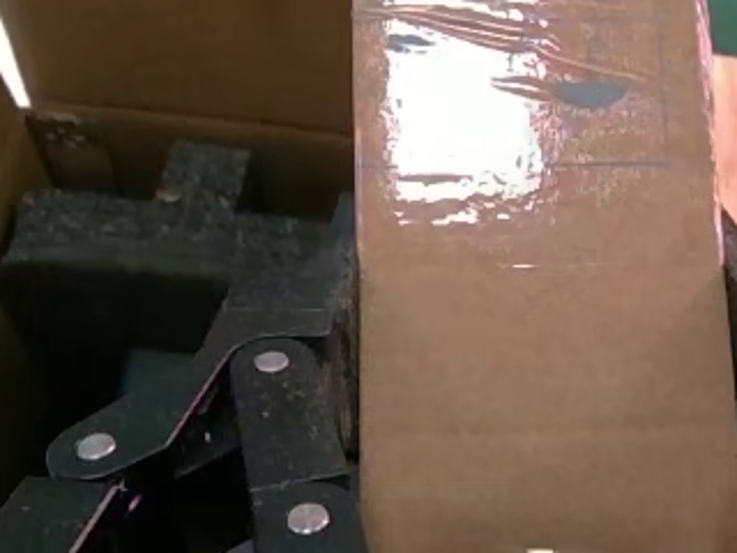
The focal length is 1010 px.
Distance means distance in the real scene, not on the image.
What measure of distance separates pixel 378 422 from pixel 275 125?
1.298ft

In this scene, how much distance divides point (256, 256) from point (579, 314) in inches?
14.17

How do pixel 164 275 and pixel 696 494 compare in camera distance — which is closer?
pixel 696 494

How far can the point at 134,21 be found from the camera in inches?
18.39

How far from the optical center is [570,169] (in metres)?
0.14

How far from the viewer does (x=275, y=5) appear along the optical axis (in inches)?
17.70

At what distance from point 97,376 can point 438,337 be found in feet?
1.54

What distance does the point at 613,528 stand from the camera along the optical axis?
0.14 metres

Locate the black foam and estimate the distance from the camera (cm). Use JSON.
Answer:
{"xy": [157, 256], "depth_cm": 49.2}

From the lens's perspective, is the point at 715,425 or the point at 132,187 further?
the point at 132,187

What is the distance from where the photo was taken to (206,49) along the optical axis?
1.573 ft

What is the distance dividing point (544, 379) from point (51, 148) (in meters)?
0.46

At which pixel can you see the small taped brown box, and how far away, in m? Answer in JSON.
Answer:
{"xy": [528, 116], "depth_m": 0.144}

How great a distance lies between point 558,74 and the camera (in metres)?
0.14

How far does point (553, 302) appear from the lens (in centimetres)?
14.1

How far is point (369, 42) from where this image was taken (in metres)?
0.15

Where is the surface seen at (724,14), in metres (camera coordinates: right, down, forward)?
(0.552, -0.406, 1.490)

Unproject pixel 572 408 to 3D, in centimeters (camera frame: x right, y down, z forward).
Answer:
(2.9, 1.8, 13.9)
